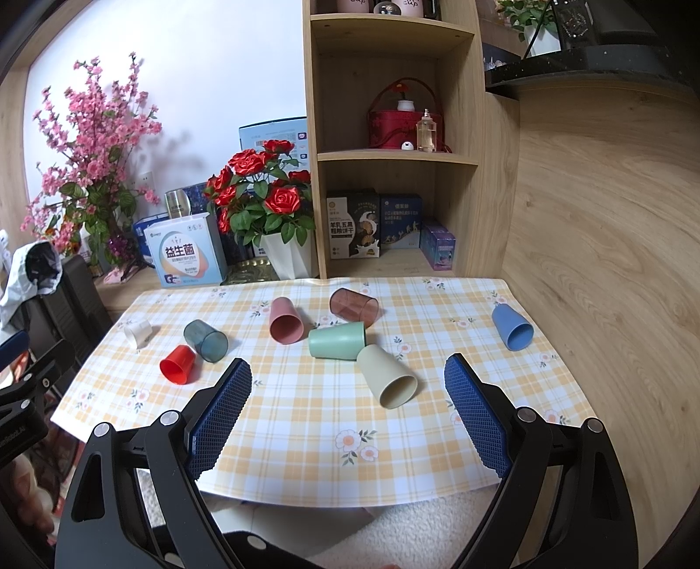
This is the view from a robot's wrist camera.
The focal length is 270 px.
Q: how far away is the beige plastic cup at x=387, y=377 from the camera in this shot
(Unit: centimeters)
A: 39.4 cm.
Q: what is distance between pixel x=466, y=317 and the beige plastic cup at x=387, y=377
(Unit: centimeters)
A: 31.8 cm.
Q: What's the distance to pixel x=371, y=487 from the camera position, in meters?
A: 0.299 m.
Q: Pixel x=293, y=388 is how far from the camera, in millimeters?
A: 461 mm.
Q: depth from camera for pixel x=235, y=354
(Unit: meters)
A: 0.534 m.
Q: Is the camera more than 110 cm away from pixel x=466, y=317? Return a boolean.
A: False
